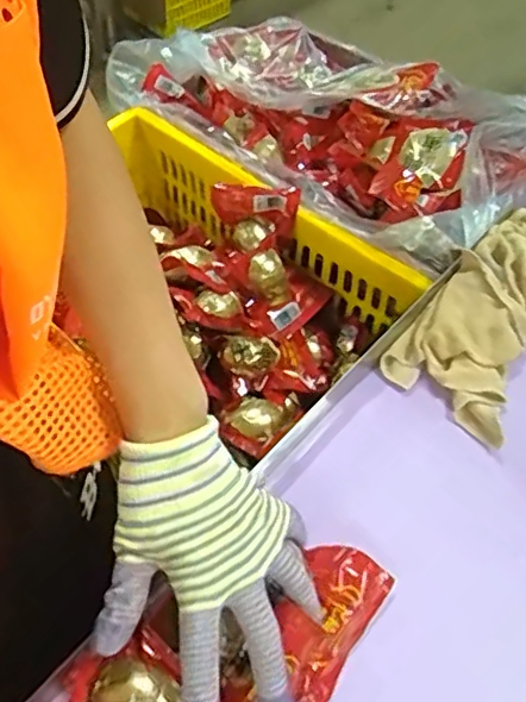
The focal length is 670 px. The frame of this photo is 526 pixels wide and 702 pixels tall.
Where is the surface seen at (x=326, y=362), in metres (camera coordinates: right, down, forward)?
(0.069, 0.007, 0.752)

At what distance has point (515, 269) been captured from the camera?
604 millimetres

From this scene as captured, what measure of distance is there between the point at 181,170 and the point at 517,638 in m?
0.589

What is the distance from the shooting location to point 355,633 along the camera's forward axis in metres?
0.466

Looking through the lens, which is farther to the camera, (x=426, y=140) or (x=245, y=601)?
(x=426, y=140)

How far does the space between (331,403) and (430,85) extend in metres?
0.427

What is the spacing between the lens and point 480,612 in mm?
501

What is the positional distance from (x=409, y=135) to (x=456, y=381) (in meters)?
0.329

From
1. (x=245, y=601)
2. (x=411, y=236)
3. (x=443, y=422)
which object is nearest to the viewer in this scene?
(x=245, y=601)

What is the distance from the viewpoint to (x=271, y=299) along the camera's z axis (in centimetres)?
72.5

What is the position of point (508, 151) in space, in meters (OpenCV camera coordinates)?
(0.263, -0.217, 0.713)

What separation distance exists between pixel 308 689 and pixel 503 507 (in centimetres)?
19.3

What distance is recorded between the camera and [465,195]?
719mm

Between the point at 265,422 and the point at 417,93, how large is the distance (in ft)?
1.405

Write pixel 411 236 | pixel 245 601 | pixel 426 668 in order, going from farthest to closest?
pixel 411 236 > pixel 426 668 > pixel 245 601

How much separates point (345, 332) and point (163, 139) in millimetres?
321

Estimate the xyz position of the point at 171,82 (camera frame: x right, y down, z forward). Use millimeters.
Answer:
(-116, -346, 814)

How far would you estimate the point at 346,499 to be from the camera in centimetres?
53.8

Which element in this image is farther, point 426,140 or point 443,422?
point 426,140

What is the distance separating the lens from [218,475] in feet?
1.396

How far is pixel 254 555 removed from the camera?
42.3cm

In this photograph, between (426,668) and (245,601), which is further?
(426,668)

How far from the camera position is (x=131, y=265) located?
1.298 feet
